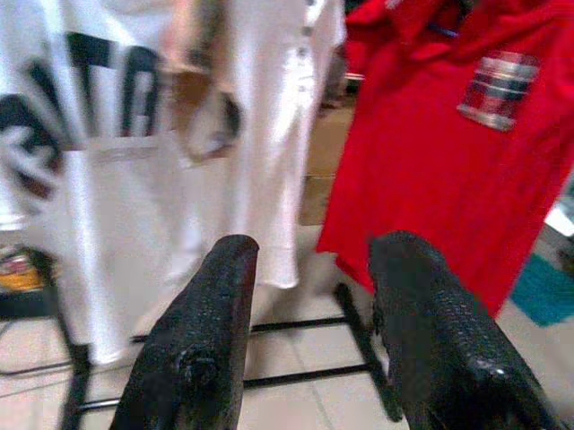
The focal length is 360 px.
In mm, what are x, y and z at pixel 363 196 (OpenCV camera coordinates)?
(148, -27, 701)

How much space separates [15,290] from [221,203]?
722 millimetres

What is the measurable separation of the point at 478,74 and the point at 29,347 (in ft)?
3.299

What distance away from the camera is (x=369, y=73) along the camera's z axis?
0.626 m

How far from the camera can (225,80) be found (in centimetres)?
30.8

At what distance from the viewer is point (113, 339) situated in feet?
1.591

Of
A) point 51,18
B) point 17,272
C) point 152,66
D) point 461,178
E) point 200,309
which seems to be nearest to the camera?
point 200,309

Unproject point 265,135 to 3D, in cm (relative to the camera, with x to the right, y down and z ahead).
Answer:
(-2.6, -9.1, 44.3)

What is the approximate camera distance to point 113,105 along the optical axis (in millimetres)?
389

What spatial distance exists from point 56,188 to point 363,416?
29.92 inches

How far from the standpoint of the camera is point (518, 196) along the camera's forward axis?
487 mm

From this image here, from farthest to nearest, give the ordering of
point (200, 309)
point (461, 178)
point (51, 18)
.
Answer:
point (461, 178) → point (51, 18) → point (200, 309)

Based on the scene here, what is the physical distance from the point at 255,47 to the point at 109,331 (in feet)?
1.313

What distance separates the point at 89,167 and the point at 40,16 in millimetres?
139

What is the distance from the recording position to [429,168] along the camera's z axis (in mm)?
585

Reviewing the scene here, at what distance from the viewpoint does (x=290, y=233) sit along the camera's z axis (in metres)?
0.595

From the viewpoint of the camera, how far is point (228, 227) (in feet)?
1.498

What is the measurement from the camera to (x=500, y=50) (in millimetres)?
471

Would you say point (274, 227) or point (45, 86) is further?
point (274, 227)

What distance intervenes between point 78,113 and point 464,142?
50.2cm

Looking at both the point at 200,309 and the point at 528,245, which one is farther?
the point at 528,245

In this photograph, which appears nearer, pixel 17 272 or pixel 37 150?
pixel 37 150

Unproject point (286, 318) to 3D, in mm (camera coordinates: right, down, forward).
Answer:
(-2, 290, 969)
